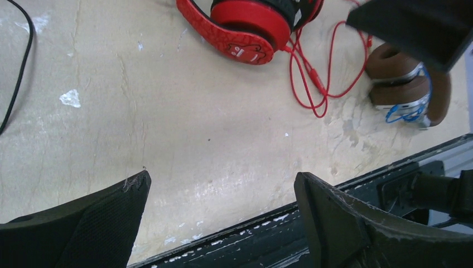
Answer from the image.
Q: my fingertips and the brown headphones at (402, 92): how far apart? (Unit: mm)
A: about 340 millimetres
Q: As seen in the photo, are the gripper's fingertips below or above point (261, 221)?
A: above
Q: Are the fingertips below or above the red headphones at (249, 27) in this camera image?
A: below
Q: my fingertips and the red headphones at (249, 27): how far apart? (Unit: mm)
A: about 153 millimetres
